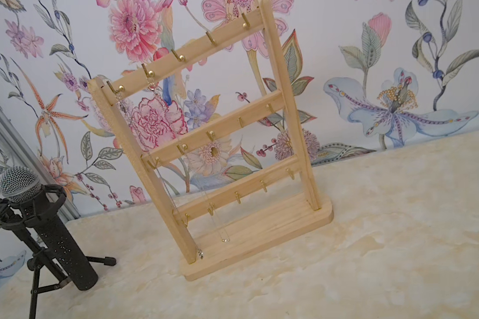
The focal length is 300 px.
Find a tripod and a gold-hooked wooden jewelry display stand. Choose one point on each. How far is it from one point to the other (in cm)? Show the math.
Tripod: at (12, 222), depth ≈ 43.8 cm
Gold-hooked wooden jewelry display stand: at (303, 213), depth ≈ 44.8 cm
Gap across the image ≈ 43.3 cm
Depth gap = 44.8 - 43.8 = 1.0 cm
Total distance = sqrt(gap across the image^2 + depth gap^2) = sqrt(43.3^2 + 1.0^2) = 43.3 cm
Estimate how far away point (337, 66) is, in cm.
49.8
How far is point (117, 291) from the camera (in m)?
0.507
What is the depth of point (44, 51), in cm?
64.0
